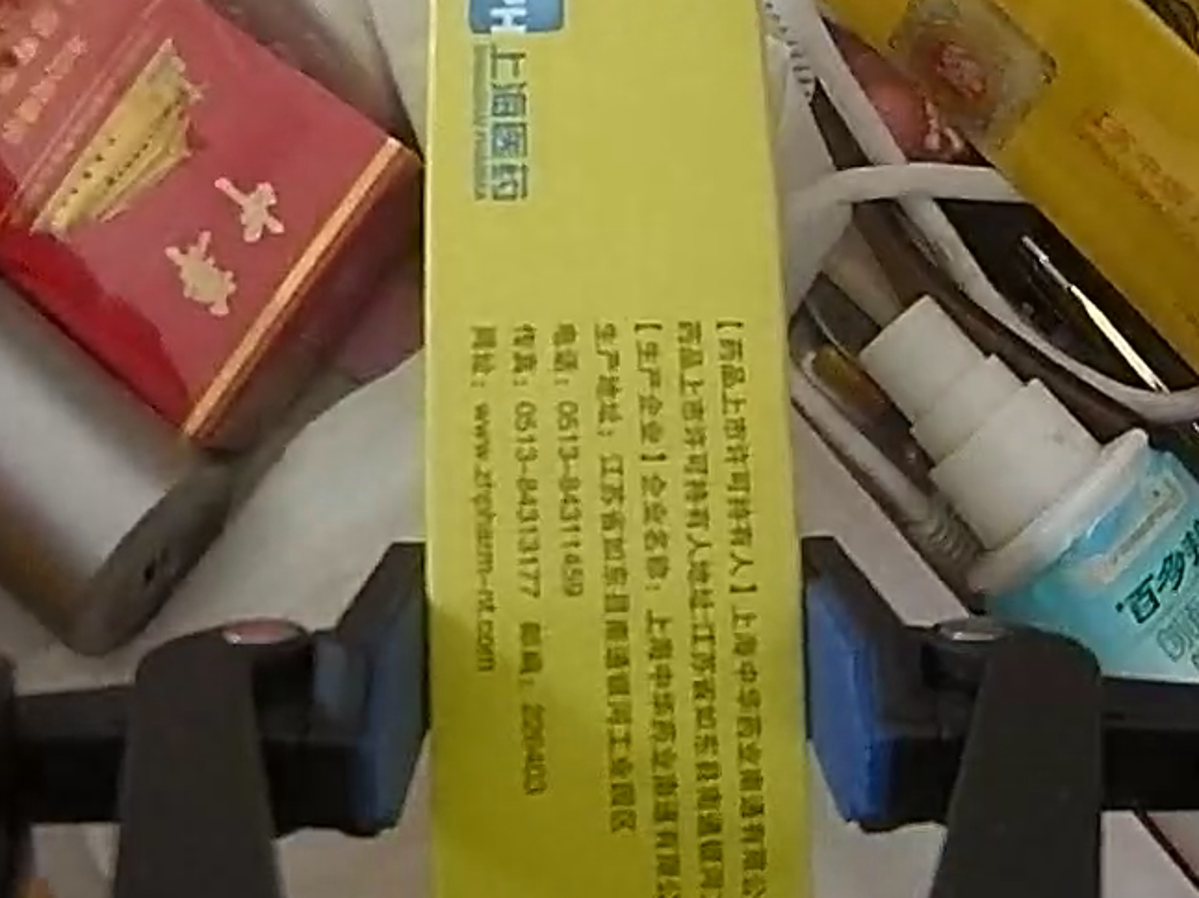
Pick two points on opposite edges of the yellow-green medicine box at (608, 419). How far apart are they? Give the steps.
Real size ~ 3.5 cm
Edge pixels: (423, 423), (791, 417)
Size in pixels = sqrt((791 - 423)**2 + (423 - 417)**2) = 368 px
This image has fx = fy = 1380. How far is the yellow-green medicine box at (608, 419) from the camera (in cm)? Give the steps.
Depth = focal length * real size / size in pixels = 1380 * 3.5 / 368 = 13.1 cm
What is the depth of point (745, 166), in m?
0.149
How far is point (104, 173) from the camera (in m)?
0.202
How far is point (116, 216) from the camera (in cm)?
20.0
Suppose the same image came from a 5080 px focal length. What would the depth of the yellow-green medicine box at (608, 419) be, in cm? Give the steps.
Depth = focal length * real size / size in pixels = 5080 * 3.5 / 368 = 48.3 cm
